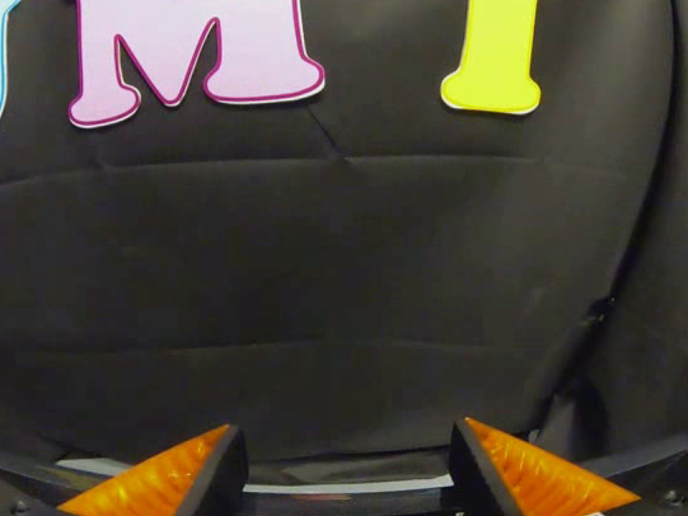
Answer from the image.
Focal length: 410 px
(1) Which is nearer in depth, the surface at <516, 196> or the surface at <374, 37>?
Solution: It's the surface at <374, 37>.
(2) how far away is the surface at <477, 43> from the camera in this shot
Solution: Somewhere near 17.0 in.
(3) Need to know if the surface at <454, 109> is further from the camera than the surface at <590, 262>.
Solution: nope
(4) Guess how far the surface at <104, 234> is from the lens.
Solution: Around 20.5 in.
(5) How far does the camera sit from the surface at <74, 270>?
Solution: The surface at <74, 270> sits about 21.2 in away.
(6) How far does the surface at <374, 37> sit from the surface at <104, 234>?
Solution: It's about 18.7 in.
(7) What is the Euclidean distance between the surface at <477, 43> and the surface at <590, 262>?
Solution: approx 17.2 in
